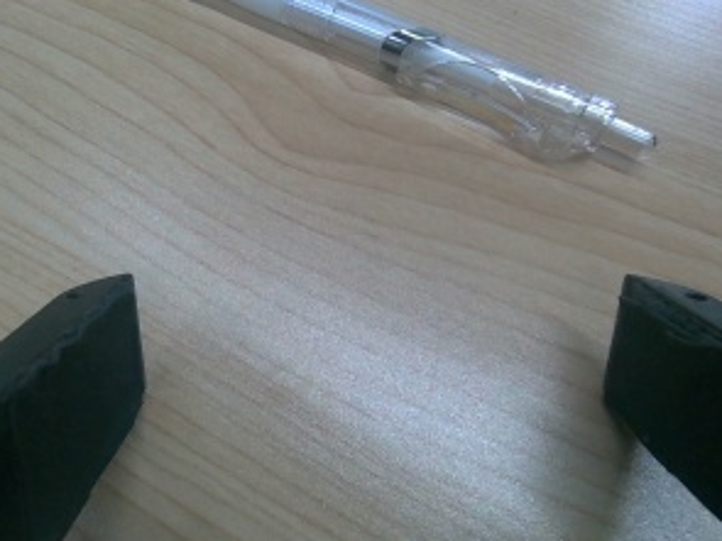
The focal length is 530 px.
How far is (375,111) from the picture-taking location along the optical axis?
13.2cm

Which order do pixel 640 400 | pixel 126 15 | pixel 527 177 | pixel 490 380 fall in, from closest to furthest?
pixel 640 400 < pixel 490 380 < pixel 527 177 < pixel 126 15

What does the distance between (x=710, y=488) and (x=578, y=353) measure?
3.7 cm

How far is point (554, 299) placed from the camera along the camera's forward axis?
0.112 meters

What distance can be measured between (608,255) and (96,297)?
0.329 feet

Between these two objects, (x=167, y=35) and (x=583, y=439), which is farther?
(x=167, y=35)

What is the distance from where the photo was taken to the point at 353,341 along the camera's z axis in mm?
105

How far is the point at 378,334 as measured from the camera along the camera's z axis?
4.16 inches

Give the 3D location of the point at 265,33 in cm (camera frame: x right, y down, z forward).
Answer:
(-2.6, -6.5, 14.3)

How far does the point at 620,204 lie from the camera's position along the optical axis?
0.403 feet

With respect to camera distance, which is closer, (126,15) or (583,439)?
(583,439)

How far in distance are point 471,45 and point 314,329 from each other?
0.298 feet

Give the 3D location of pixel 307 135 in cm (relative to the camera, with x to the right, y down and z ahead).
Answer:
(-1.3, -3.2, 12.8)

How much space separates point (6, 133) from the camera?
0.124 m

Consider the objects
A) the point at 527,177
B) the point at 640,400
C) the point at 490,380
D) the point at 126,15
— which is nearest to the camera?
the point at 640,400

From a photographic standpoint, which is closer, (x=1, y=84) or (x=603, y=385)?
(x=603, y=385)

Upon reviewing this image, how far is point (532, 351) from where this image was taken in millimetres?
106

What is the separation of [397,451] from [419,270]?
0.037m

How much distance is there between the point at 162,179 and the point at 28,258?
1.30 inches

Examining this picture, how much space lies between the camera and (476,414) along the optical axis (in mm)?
100

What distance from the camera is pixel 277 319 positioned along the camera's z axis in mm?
106

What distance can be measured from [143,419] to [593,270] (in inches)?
3.74

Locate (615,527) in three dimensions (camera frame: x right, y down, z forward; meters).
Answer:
(0.043, 0.044, 0.093)
